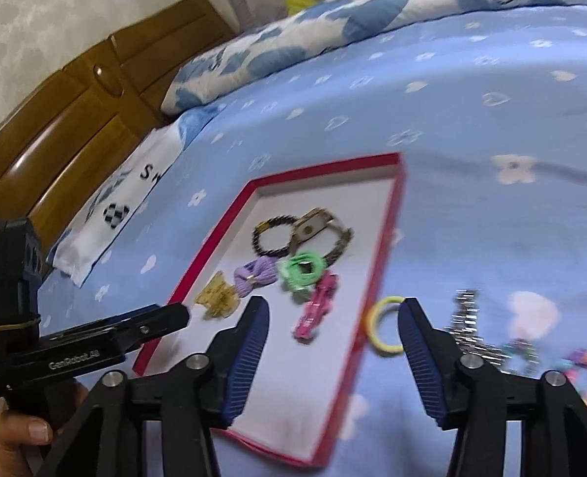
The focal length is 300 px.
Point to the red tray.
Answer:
[385,222]

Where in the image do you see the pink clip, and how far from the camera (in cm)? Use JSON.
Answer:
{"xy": [317, 306], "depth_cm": 22.7}

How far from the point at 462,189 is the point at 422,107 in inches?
7.12

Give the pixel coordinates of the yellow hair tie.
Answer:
[385, 324]

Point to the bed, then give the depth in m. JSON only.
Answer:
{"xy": [520, 124], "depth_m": 0.244}

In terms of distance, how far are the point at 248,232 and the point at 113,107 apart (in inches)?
41.36

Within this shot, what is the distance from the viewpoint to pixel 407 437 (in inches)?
5.41

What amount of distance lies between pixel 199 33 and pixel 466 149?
1.58 m

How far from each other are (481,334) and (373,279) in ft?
0.28

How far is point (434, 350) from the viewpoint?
3.08 inches

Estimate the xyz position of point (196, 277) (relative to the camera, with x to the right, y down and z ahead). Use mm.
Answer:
(-111, 44, 331)

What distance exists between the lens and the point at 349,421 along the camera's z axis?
0.16 meters

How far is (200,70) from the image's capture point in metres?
1.08

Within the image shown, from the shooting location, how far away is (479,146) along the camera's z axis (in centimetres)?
25.9

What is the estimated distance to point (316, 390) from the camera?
0.19 m

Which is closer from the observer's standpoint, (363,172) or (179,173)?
(363,172)

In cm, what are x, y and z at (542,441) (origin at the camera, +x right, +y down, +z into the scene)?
(5.7, 5.1, 4.1)

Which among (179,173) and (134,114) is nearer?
(179,173)

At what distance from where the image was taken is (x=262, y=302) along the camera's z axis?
0.12m

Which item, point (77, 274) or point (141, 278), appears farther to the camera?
point (77, 274)

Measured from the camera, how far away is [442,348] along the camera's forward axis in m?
0.08
